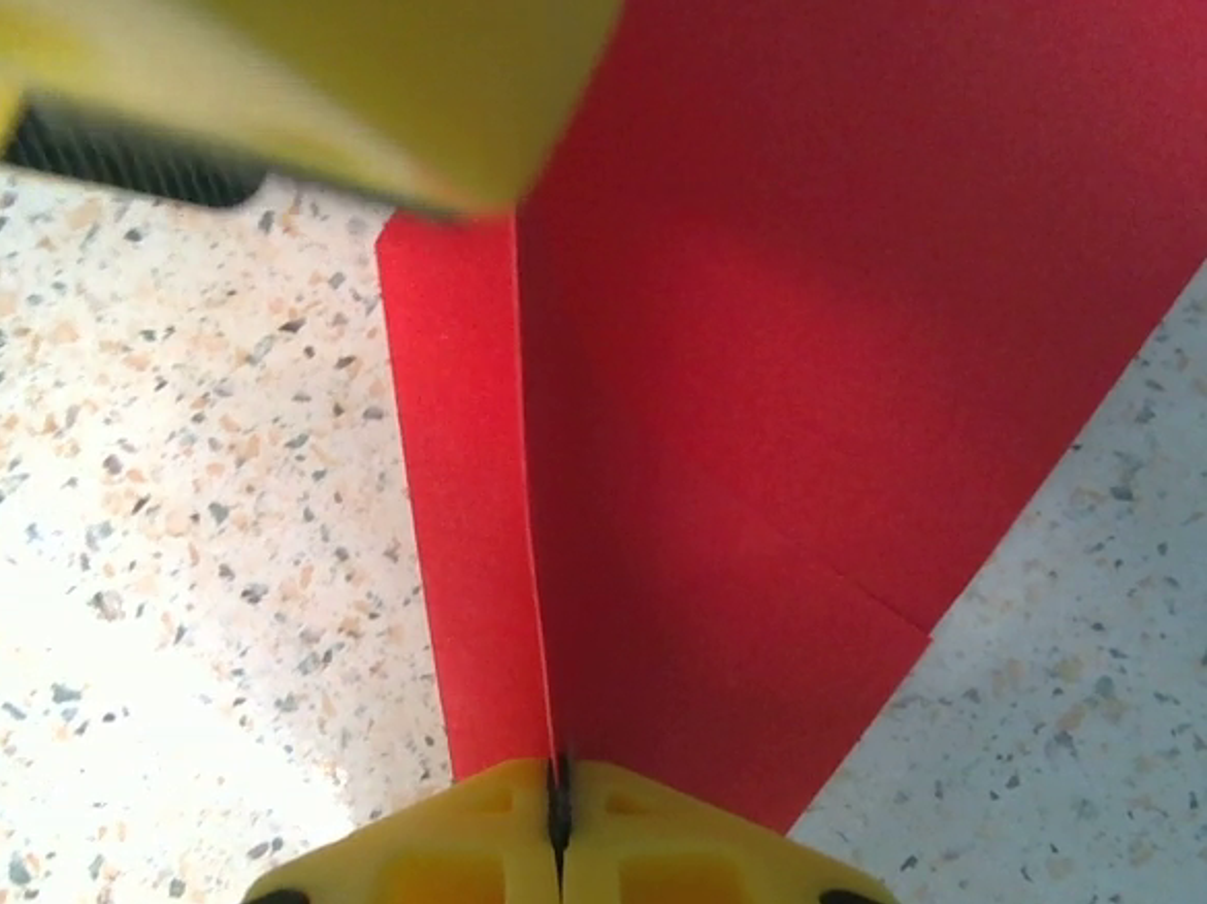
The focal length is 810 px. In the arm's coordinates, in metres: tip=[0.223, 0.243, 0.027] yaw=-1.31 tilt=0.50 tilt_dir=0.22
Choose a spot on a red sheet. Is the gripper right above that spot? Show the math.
Red sheet: pixel (851, 252)
Spot straight below the gripper: (558, 759)
Error right in the picture ≈ 0.041 m
Error up in the picture ≈ 0.070 m
Picture right, in the arm's axes = (cos(yaw), sin(yaw)) = (cos(-1.31), sin(-1.31)) = (0.258, -0.966)
Picture up, in the arm's axes = (-sin(yaw), cos(yaw)) = (0.966, 0.258)
Move = error right × picture right + error up × picture up = 0.041 × (0.258, -0.966) + 0.070 × (0.966, 0.258) = (0.078, -0.022) m
Goal = tip + move = (0.223, 0.243) + (0.078, -0.022) = (0.301, 0.221) m
Distance to move = √(0.078² + (-0.022)²) = 0.081 m
Lined up (within 0.02 m)? 0.081 ≥ 0.02, so no
